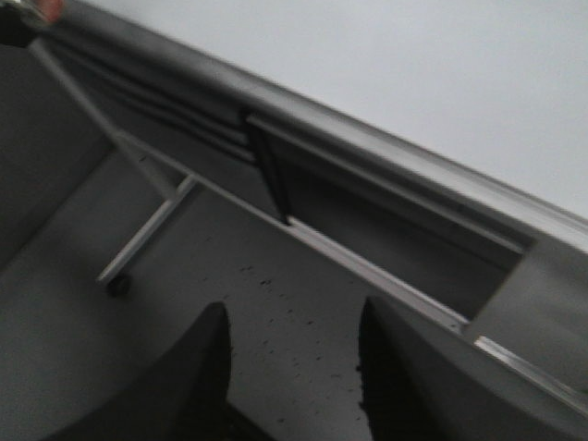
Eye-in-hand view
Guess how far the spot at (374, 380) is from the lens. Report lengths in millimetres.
101 mm.

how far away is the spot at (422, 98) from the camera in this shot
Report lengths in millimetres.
279 mm.

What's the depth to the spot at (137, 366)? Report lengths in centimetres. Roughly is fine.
109 cm.

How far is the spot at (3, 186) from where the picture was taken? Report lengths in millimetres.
1141 mm.

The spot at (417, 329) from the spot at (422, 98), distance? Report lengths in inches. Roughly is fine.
33 in.

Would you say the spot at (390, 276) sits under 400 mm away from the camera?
No.

